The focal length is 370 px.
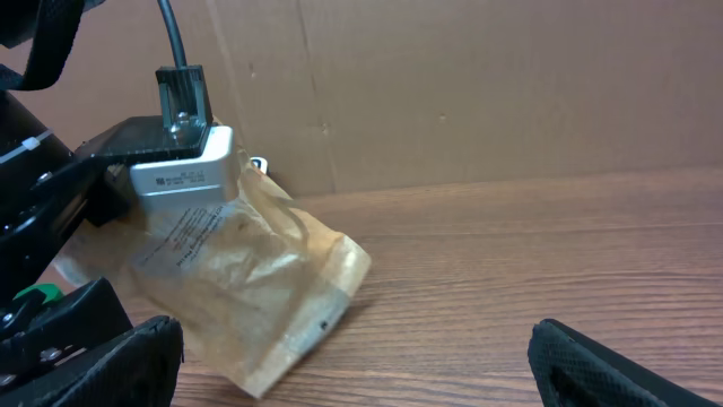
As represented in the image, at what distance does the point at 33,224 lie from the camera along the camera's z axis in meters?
0.145

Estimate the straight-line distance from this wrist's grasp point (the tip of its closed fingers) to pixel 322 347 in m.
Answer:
0.267

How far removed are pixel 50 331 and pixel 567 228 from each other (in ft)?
1.622

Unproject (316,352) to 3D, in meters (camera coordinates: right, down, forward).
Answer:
(-0.038, 0.138, 0.337)

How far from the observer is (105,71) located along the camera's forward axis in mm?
636

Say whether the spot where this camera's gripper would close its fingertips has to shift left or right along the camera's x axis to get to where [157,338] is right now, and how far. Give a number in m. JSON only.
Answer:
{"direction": "left", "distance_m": 0.046}

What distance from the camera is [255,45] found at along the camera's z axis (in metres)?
0.578

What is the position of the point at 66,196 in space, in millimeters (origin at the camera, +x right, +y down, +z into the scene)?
(-124, -2, 154)

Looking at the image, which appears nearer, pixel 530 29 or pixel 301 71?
pixel 530 29

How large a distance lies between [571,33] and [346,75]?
0.325 m

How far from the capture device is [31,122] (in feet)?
0.522

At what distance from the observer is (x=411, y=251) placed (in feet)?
1.518

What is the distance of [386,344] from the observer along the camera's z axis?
333 millimetres

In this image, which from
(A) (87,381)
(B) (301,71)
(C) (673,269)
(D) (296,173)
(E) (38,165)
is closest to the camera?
(A) (87,381)

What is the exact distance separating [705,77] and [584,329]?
0.444 metres

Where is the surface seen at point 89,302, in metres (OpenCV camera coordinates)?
(-0.116, 0.044, 0.157)

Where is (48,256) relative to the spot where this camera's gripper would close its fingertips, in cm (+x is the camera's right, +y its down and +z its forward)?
(-12.8, -1.3, 5.5)

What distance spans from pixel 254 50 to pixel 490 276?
1.584ft

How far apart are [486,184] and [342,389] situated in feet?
1.387

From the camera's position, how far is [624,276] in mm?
364

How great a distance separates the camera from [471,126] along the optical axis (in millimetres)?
581

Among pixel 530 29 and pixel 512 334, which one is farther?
pixel 530 29

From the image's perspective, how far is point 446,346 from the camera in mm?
321

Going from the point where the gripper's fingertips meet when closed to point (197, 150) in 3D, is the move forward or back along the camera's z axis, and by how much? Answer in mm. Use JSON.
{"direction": "forward", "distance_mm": 64}

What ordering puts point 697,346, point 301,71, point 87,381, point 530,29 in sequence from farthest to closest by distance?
point 301,71, point 530,29, point 697,346, point 87,381

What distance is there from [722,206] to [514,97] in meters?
0.287

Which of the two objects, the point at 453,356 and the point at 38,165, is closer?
the point at 38,165
